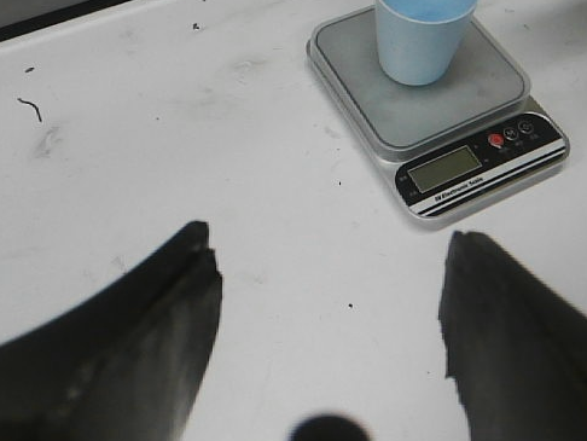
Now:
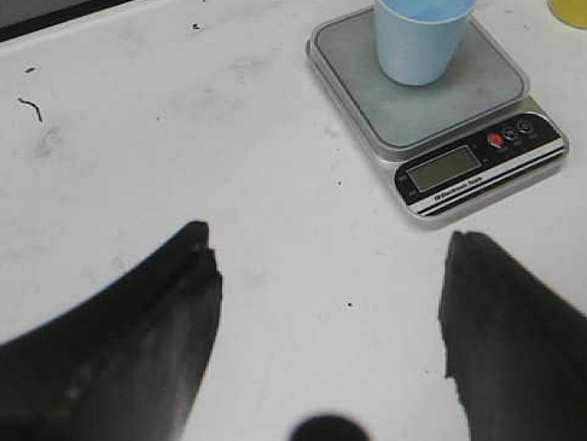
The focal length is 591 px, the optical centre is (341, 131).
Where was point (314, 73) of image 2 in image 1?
[314, 73]
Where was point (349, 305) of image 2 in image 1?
[350, 305]
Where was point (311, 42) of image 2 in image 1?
[311, 42]
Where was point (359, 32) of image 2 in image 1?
[359, 31]
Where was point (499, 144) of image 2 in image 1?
[500, 144]
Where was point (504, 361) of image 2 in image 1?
on the gripper
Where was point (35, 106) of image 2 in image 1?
[35, 106]
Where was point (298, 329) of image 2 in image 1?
[299, 329]
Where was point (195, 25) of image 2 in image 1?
[195, 25]
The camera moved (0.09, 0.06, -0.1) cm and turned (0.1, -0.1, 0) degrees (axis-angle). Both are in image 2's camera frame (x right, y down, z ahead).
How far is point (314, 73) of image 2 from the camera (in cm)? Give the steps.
In image 1: (314, 73)
Lens distortion: small
With the camera's turn undone = (314, 73) rotated by (-0.1, 0.1, 0) degrees = (315, 74)
Parallax in x = 315 - 314 = 1 px, too small to triangulate
Depth by eye: about 52.7 cm
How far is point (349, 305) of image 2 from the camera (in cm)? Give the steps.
In image 1: (350, 305)
Lens distortion: small
With the camera's turn undone = (350, 305) rotated by (-0.1, 0.1, 0) degrees = (351, 306)
Parallax in x = 351 - 349 = 2 px, too small to triangulate
Depth by eye: about 40.7 cm
